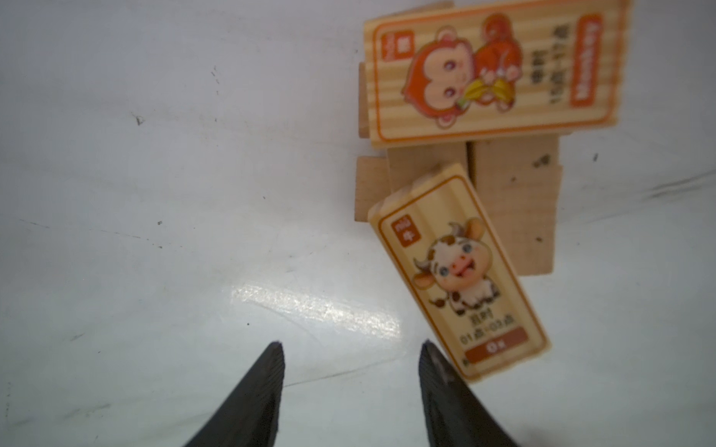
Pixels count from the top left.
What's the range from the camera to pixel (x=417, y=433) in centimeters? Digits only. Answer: 16.7
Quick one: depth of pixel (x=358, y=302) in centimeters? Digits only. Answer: 14.7
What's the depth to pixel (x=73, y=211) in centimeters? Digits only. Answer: 14.7
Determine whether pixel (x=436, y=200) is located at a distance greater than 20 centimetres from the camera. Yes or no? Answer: No
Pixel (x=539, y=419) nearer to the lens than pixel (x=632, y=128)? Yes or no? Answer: No
